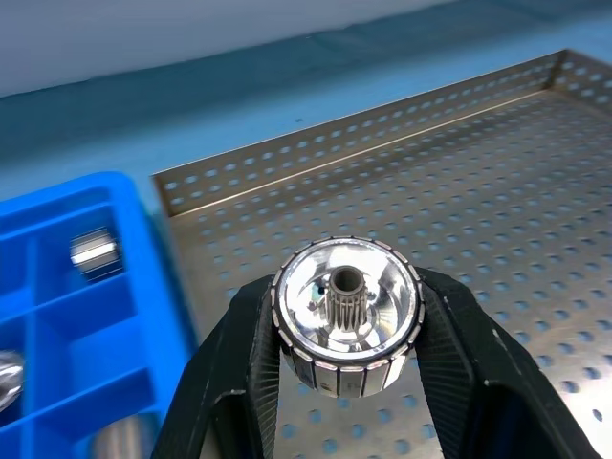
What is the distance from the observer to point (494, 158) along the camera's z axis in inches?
12.38

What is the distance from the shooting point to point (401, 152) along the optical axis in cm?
32.6

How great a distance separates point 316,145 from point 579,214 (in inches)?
7.91

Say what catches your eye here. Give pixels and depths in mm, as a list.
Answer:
- metal rollers [345,316]: 87 mm

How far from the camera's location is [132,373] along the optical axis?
0.161 metres

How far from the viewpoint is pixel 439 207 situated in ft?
0.931

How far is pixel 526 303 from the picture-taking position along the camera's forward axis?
22.6cm

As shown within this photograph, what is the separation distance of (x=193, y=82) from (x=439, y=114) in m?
0.263

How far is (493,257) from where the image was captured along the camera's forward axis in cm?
25.0

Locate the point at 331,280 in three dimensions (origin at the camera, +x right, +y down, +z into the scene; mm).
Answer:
(6, 12, 87)

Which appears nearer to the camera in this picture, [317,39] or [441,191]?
[441,191]

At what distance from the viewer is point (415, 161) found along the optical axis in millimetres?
317

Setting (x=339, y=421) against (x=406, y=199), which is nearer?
(x=339, y=421)

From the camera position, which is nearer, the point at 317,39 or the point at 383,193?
the point at 383,193

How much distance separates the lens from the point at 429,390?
86 mm

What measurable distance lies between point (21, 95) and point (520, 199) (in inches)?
20.35

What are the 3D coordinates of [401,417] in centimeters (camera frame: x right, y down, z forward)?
(4.8, 9.5, 18.9)

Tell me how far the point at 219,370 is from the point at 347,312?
0.108ft
